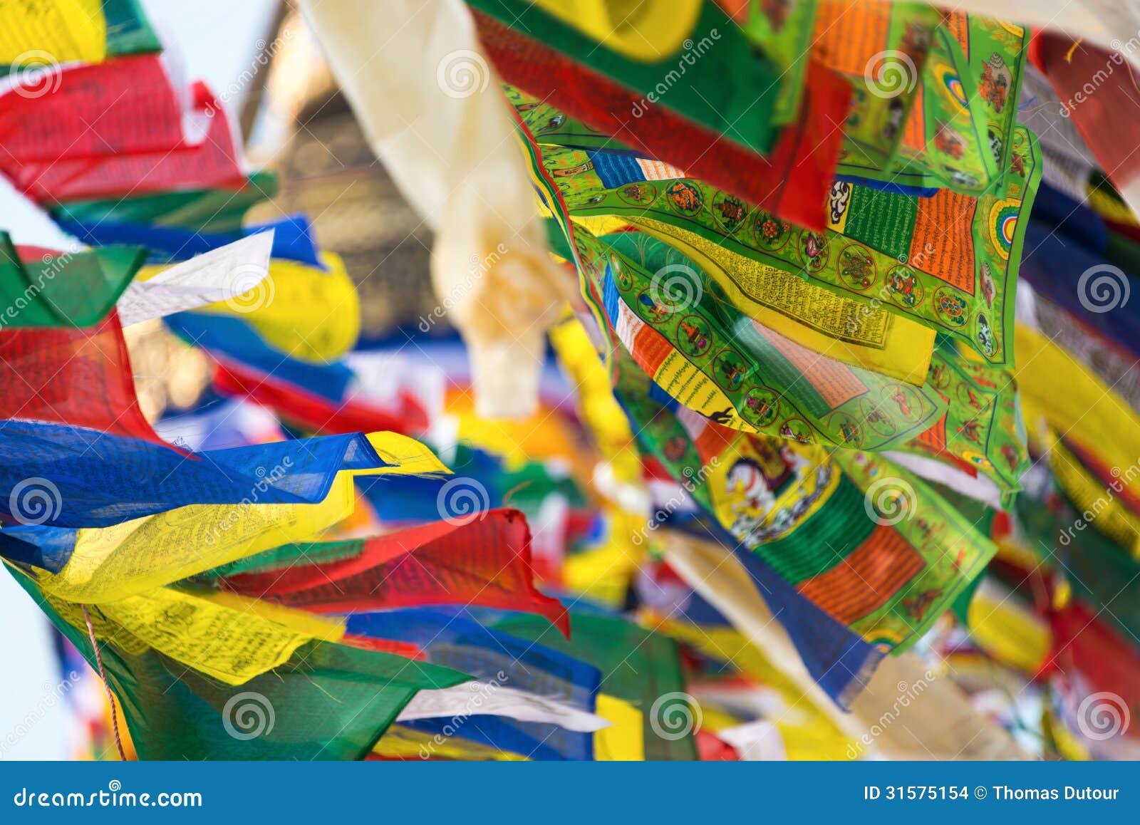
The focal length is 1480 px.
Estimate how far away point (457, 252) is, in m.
1.180
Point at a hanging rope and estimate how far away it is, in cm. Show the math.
Position in the image: (105, 684)
Opposite edges: (85, 604), (125, 761)
Span in the image = √((125 - 85)² + (761 - 604)²) = 162 px
Physical span ≈ 12.8 cm
Distance from the camera = focal length · physical span / span in the image = 1480 · 12.8 / 162 = 116.9 cm
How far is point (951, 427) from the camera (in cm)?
120.5
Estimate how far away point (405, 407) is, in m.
1.435
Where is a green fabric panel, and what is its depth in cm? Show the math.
Position in the image: (284, 694)
Opposite edges: (68, 640), (465, 680)
Span in the image = √((465 - 68)² + (680 - 640)²) = 399 px
Physical span ≈ 31.4 cm
Distance from the camera = focal length · physical span / span in the image = 1480 · 31.4 / 399 = 116.5 cm
